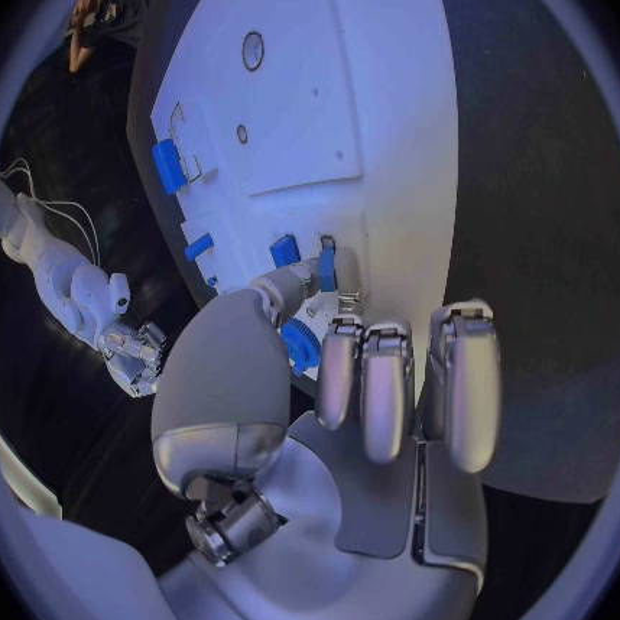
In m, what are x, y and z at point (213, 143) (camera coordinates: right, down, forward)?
(-0.094, -0.126, 0.148)

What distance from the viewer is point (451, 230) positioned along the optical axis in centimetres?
8.1

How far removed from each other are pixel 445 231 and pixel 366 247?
0.159ft

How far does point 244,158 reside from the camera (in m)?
0.128

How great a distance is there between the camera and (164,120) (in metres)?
0.172

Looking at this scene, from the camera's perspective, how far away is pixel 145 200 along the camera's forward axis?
2.201 ft

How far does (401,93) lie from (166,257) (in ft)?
3.717

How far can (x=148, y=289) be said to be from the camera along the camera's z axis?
2.692ft

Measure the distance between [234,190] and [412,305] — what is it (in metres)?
0.172

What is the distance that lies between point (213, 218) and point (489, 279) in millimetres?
260

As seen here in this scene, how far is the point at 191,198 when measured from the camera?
0.229 meters

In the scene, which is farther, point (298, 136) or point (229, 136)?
point (229, 136)

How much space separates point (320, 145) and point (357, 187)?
2.8 cm

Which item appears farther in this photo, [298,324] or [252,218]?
[298,324]

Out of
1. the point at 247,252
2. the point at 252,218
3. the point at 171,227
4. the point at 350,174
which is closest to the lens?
the point at 350,174

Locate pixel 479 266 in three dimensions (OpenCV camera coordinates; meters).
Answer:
(0.090, -0.018, 0.080)

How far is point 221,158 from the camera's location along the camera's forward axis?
0.151 metres

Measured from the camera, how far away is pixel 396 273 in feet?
0.376

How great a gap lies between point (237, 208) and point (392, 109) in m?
0.156

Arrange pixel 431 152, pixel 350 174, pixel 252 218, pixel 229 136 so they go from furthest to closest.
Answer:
pixel 252 218 → pixel 229 136 → pixel 350 174 → pixel 431 152

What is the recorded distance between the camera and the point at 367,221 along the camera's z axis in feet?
0.354

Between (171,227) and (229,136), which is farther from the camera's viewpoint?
(171,227)

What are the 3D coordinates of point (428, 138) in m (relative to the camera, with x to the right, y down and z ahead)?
(0.053, -0.062, 0.065)
